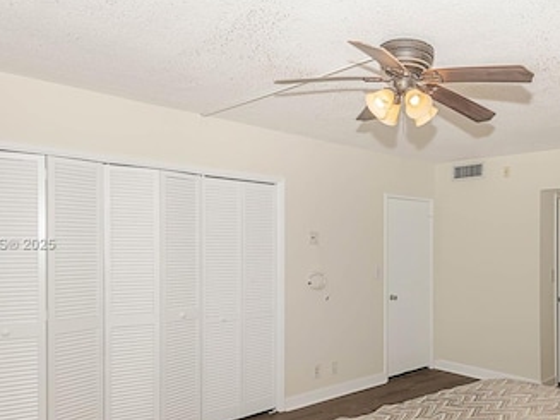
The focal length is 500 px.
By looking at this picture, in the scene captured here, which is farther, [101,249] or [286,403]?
[286,403]

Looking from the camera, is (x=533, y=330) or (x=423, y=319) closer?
(x=533, y=330)

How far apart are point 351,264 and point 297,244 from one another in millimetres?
711

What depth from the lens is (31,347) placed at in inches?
137

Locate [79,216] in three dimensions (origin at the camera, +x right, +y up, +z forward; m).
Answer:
(-1.28, -0.06, 3.69)

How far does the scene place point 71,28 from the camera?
2737mm

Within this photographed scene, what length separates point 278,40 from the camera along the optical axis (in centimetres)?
262

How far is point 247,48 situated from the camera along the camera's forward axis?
2775mm

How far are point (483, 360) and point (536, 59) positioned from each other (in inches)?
145

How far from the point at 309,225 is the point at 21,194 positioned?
2240mm

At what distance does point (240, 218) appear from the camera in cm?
440

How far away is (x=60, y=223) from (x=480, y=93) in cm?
287

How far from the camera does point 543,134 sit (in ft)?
13.4

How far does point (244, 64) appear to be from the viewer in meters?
3.00

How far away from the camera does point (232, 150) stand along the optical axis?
4355 mm

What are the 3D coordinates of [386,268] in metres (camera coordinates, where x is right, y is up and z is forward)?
(1.17, -0.64, 5.32)

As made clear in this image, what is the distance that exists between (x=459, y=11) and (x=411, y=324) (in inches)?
162

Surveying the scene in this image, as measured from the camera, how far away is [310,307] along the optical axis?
474 cm

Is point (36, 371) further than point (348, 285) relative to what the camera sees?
No

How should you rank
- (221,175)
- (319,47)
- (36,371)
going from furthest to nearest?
1. (221,175)
2. (36,371)
3. (319,47)

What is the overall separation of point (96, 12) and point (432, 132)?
2.81 metres

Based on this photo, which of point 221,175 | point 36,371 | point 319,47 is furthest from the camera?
point 221,175

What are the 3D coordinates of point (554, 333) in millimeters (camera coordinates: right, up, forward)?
(2852, -1286, 4724)
